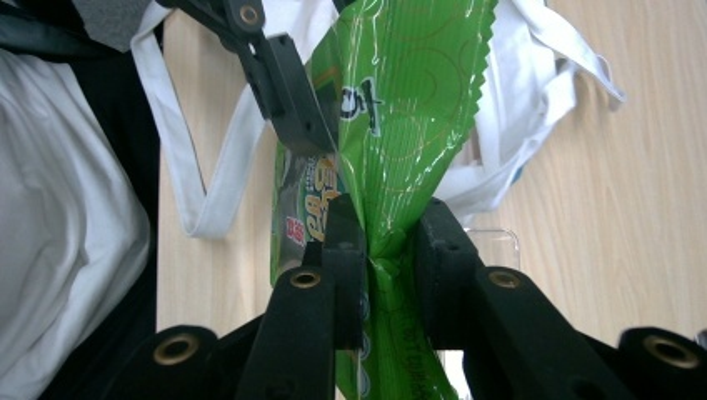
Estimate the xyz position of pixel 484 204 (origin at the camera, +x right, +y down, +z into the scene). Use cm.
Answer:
(9.2, 0.3, 25.4)

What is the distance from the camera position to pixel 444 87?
81 mm

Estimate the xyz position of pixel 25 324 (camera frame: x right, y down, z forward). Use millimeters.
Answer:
(-264, 101, 291)

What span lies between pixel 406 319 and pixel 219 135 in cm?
28.4

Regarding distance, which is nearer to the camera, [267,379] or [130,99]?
[267,379]

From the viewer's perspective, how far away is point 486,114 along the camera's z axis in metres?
0.291

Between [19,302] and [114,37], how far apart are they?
99.7 cm

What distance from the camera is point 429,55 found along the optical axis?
8.0cm

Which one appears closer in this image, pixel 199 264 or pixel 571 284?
pixel 199 264

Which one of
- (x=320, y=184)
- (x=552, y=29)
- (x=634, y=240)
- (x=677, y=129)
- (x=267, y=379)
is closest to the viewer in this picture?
(x=267, y=379)

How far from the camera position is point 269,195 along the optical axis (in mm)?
318

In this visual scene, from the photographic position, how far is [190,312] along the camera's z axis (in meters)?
0.296

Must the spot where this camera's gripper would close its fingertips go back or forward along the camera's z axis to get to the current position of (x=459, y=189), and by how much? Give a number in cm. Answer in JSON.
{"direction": "forward", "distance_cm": 15.4}

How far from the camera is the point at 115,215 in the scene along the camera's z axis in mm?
332

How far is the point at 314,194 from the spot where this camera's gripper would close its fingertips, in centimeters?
3.2

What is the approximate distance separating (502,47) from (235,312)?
30.8 centimetres

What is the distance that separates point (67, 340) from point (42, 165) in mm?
152

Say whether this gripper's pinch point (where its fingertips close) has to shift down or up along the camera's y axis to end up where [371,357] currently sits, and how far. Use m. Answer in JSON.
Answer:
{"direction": "down", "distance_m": 0.030}

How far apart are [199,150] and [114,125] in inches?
5.08

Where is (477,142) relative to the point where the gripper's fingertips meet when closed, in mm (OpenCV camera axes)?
(96, -54, 191)

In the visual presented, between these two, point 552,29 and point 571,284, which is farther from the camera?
point 571,284

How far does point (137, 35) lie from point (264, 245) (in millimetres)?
217

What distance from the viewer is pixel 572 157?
36.5 centimetres

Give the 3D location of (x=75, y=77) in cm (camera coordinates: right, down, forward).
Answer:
(-27.9, -12.3, 36.2)

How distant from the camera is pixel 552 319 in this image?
0.058 meters

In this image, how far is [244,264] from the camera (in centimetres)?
30.7

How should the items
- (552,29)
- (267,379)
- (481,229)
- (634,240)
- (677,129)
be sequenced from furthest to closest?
1. (677,129)
2. (634,240)
3. (481,229)
4. (552,29)
5. (267,379)
